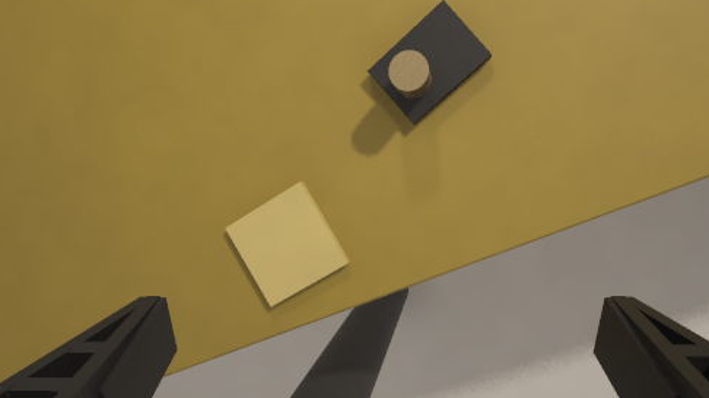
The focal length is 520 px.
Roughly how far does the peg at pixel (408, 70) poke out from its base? 41 mm
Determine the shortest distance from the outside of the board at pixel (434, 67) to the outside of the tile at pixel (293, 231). 95 mm
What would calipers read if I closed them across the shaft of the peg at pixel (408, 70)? 26 mm
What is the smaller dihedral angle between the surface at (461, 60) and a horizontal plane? 0°
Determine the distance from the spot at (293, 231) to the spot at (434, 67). 163 mm
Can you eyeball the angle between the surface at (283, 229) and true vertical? 90°
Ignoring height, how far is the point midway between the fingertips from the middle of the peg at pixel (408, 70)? 98 mm
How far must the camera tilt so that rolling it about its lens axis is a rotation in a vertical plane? 78°
